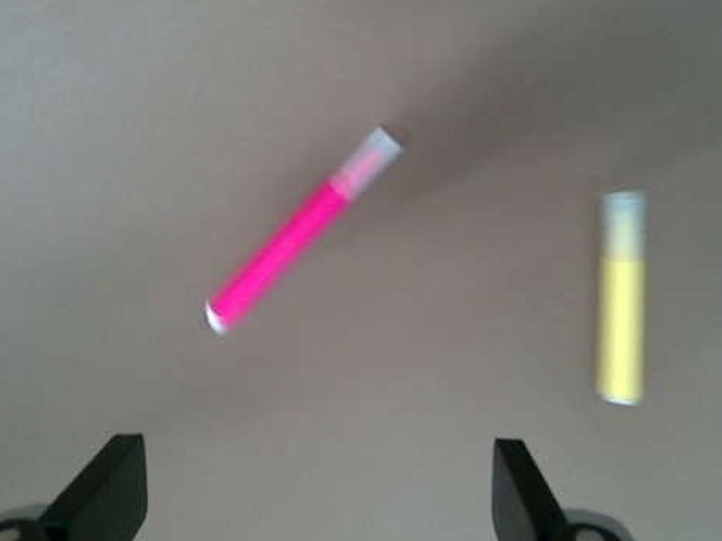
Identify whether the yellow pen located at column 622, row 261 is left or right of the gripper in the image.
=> Relative to my fingers, the yellow pen located at column 622, row 261 is on my right.
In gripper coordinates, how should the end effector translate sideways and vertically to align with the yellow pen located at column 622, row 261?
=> Aligning the claw with the yellow pen located at column 622, row 261 in the gripper's frame takes 0.151m to the right and 0.024m up.
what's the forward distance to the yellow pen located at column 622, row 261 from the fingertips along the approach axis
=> The approach depth from the fingertips to the yellow pen located at column 622, row 261 is about 0.168m.
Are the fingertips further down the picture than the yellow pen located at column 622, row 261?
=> Yes.
